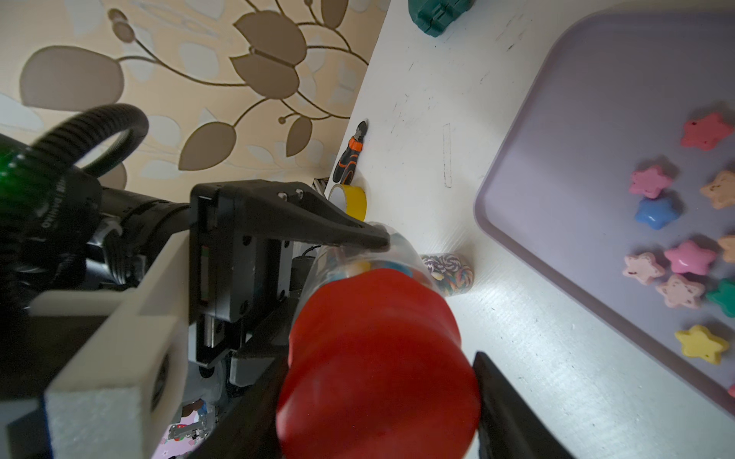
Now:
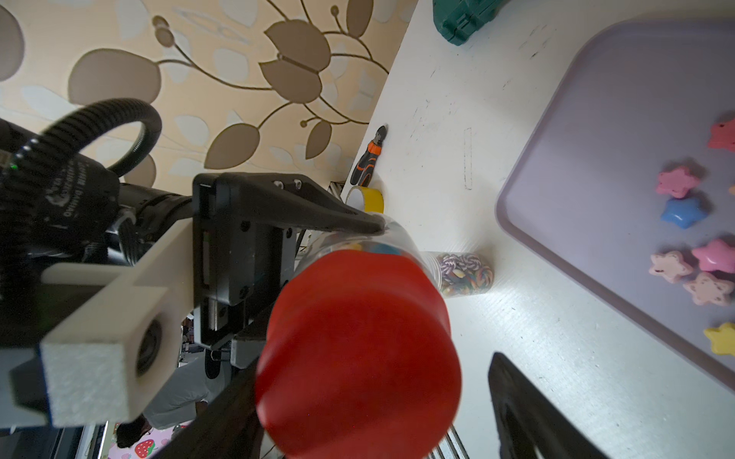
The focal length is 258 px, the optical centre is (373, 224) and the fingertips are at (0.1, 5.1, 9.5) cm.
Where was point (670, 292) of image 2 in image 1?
[643, 294]
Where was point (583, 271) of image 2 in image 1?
[559, 272]
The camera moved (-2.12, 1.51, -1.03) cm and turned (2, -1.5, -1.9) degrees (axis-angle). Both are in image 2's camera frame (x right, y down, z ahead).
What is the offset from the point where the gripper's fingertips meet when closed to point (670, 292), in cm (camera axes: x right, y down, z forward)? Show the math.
Same point in image 1: (643, 294)
Lens distortion: small
With the camera's turn undone = (643, 294) rotated by (-2, 1.5, 1.9) degrees = (658, 315)
Disparity in y = 315 − 292 = 23 px
Pixels from centre = 315 − 224 = 91 px
Depth = (focal length × move down − pixels from centre × move ahead) ÷ disparity = (258 × 1.51 − 91 × (-1.03)) ÷ 23 = (389.58 − (-93.73)) ÷ 23 = 483.31 ÷ 23 = 21.0 cm
Right of the camera ≈ 24.2 cm
Down from the camera ≈ 5.2 cm
From the fingertips = (right, down, depth) − fingertips = (24.2, 5.2, 21.0) − (0.1, 5.1, 9.5) = (24.1, 0.1, 11.5) cm
Would closing now pinch that exact spot? no
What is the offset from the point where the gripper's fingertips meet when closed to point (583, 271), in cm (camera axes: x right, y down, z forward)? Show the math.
Same point in image 1: (559, 272)
Lens distortion: small
With the camera's turn undone = (559, 272) rotated by (-2, 1.5, 1.9) degrees = (569, 289)
Disparity in y = 289 − 271 = 18 px
Pixels from centre = 289 − 224 = 65 px
Depth = (focal length × move down − pixels from centre × move ahead) ÷ disparity = (258 × 1.51 − 65 × (-1.03)) ÷ 18 = (389.58 − (-66.95)) ÷ 18 = 456.53 ÷ 18 = 25.4 cm
Right of the camera ≈ 20.7 cm
Down from the camera ≈ 4.3 cm
From the fingertips = (right, down, depth) − fingertips = (20.7, 4.3, 25.4) − (0.1, 5.1, 9.5) = (20.6, -0.8, 15.9) cm
Would closing now pinch that exact spot? no
